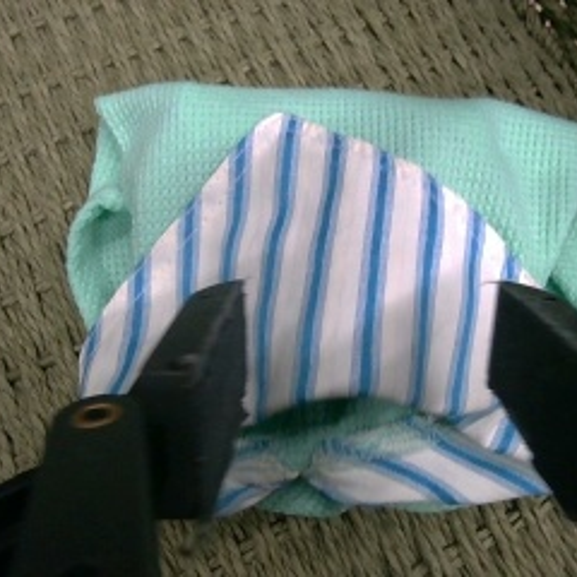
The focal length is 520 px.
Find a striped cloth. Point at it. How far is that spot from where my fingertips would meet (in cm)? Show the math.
Where the fingertips would meet: pixel (369, 323), depth ~ 11.4 cm
Striped cloth: pixel (369, 260), depth ~ 13.5 cm
Forward = object depth - fingertip depth = 13.5 - 11.4 = 2.1 cm
Right of the fingertips ~ 0.2 cm
Down from the fingertips ~ -1.5 cm
Straight-line distance = sqrt(forward**2 + right**2 + down**2) = sqrt(2.1**2 + 0.2**2 + (-1.5)**2) = 2.6 cm
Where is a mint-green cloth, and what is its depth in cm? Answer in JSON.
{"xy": [518, 157], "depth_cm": 15.6}
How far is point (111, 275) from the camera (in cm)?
16.3
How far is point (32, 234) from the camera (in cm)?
17.7
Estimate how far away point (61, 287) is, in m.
0.172
